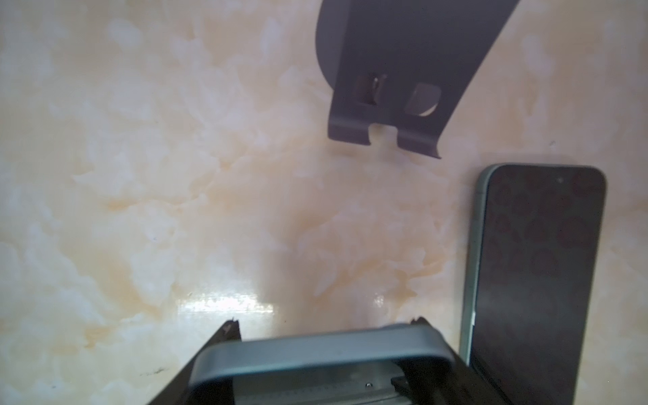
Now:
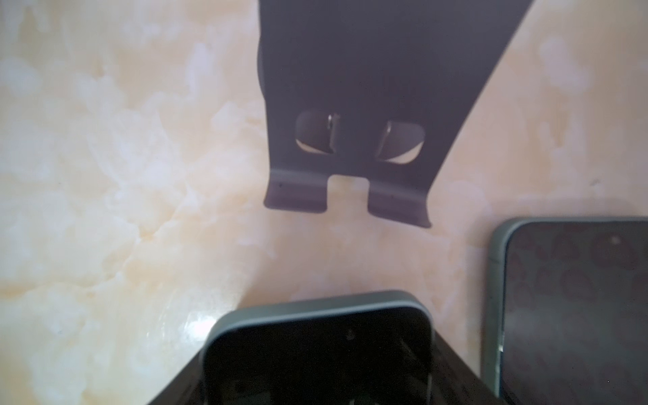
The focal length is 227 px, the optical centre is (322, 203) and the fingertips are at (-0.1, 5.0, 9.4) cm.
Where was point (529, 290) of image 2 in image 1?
[501, 213]
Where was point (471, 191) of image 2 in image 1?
[466, 145]
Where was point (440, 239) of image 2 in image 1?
[442, 179]
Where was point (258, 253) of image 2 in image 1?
[310, 183]
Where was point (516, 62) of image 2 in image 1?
[503, 51]
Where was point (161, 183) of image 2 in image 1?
[238, 126]
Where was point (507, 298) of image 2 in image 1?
[486, 219]
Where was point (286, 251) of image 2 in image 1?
[331, 183]
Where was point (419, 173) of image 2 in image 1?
[434, 123]
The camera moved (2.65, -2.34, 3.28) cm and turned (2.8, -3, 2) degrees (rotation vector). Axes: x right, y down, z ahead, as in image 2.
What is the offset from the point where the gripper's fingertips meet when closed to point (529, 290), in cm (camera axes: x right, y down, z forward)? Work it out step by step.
Same point in image 1: (501, 213)
Lens distortion: small
Corrected for the turn = (501, 213) rotated by (-2.8, 3, -2) degrees = (522, 218)
Shift in y = 218 - 290 = -72 px
Pixels from centre = 218 - 203 = 15 px
Depth = (focal length · move down - pixels from centre · move ahead) / shift = (227 · (-2.34) - 15 · 3.28) / (-72) = (-531.18 - 49.2) / (-72) = -580.38 / (-72) = 8.1 cm
Right of the camera ≈ 7.4 cm
Down from the camera ≈ 2.9 cm
From the fingertips = (right, down, depth) - fingertips = (7.4, 2.9, 8.1) - (-0.1, 5.0, 9.4) = (7.5, -2.1, -1.3) cm
Would closing now pinch that exact spot? no
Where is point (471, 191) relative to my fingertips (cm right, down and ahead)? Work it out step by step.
Same point in image 1: (466, 145)
Lens distortion: small
Corrected for the turn = (466, 145) rotated by (-2.8, 3, -2) degrees = (479, 150)
Shift in y = 150 - 191 = -41 px
Pixels from centre = 150 - 203 = -53 px
Depth = (focal length · move down - pixels from centre · move ahead) / shift = (227 · (-2.34) - (-53) · 3.28) / (-41) = (-531.18 - (-173.84)) / (-41) = -357.34 / (-41) = 8.7 cm
Right of the camera = (x - centre x) · depth / focal length = (471 - 322) · 8.7 / 227 = 5.7 cm
Down from the camera = (y - centre y) · depth / focal length = (191 - 203) · 8.7 / 227 = -0.5 cm
From the fingertips = (right, down, depth) - fingertips = (5.7, -0.5, 8.7) - (-0.1, 5.0, 9.4) = (5.8, -5.5, -0.7) cm
Would closing now pinch that exact spot? no
